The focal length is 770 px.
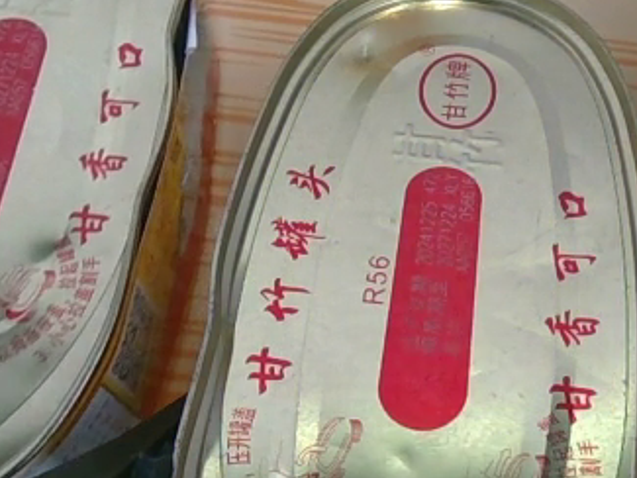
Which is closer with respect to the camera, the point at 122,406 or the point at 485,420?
the point at 485,420

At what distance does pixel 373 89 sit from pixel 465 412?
0.186ft

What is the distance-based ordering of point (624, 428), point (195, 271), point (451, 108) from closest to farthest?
point (624, 428) < point (451, 108) < point (195, 271)

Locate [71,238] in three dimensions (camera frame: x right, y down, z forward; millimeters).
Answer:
(-43, 0, 143)

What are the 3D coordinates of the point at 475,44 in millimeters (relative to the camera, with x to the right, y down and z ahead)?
(27, -34, 132)

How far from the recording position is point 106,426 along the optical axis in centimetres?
14.3

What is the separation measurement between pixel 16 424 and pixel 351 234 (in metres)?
0.06

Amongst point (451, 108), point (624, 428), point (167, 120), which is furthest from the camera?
point (167, 120)

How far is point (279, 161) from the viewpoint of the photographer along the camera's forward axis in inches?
4.89

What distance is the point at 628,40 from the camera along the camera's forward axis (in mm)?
203

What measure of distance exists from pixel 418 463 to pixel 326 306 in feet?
0.09

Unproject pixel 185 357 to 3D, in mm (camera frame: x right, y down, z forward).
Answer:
(-28, 26, 170)

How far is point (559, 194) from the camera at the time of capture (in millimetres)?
117

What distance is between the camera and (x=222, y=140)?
0.20 metres

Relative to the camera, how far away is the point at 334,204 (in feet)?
0.40

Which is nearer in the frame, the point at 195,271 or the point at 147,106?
the point at 147,106

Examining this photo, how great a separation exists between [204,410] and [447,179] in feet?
0.17

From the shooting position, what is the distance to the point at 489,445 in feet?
0.34

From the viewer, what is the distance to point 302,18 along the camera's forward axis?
208mm

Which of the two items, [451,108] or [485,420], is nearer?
[485,420]

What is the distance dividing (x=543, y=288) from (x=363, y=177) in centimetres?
3.4

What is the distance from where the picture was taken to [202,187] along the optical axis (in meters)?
0.19

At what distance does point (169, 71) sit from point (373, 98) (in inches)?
1.78
